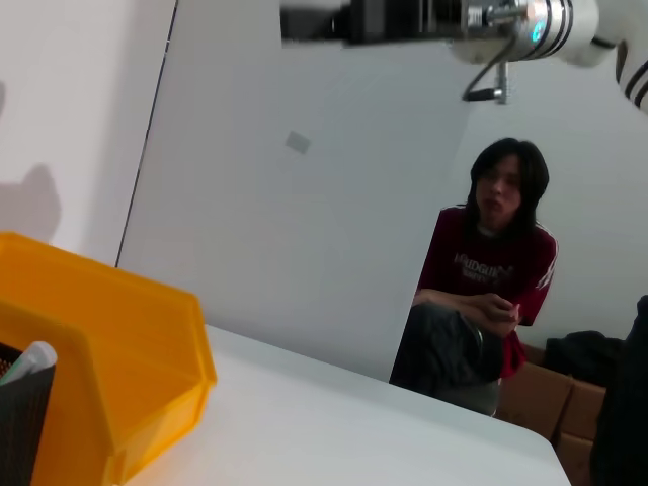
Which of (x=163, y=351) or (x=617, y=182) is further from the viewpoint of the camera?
(x=617, y=182)

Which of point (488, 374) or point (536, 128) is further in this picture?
point (536, 128)

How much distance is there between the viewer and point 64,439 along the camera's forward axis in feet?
1.22

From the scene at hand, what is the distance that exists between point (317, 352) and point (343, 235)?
0.16m

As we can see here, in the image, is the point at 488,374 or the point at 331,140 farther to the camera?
the point at 488,374

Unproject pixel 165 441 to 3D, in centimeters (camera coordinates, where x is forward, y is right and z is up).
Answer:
(43.3, -10.5, -13.7)

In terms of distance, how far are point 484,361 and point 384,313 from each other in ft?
3.98

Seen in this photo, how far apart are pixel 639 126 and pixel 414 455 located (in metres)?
2.50

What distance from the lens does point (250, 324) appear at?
2.726 ft

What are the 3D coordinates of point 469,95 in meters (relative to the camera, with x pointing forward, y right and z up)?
(0.771, 0.189, 0.187)

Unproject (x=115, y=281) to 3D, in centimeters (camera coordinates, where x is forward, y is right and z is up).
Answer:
(49.6, -16.1, -2.9)

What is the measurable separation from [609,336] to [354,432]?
249.4cm

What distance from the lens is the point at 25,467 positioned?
332 millimetres

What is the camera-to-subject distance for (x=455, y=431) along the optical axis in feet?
2.25

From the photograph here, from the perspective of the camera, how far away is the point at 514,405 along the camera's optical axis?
2497 millimetres

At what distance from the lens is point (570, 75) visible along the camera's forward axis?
2630 millimetres

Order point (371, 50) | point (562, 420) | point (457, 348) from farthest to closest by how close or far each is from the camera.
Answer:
point (562, 420) → point (457, 348) → point (371, 50)

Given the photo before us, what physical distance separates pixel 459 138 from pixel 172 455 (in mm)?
509

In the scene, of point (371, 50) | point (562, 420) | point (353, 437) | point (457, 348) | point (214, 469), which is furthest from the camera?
point (562, 420)

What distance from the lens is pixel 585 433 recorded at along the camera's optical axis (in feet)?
8.14

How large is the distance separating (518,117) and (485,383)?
1.26 meters

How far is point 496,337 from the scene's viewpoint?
1912 millimetres

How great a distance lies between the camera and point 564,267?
2.74 metres
